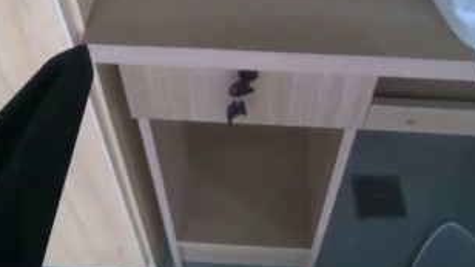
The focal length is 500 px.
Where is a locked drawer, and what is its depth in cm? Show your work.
Position in the image: (173, 93)
Edges: (127, 91), (369, 102)
Apparent size = √((369 − 127)² + (102 − 91)²) = 242 px
Physical size ≈ 27.1 cm
Distance = focal length × physical size ÷ apparent size = 500 × 27.1 ÷ 242 = 56.0 cm
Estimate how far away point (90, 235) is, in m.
0.82
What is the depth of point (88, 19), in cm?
51.7
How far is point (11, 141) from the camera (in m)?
0.10
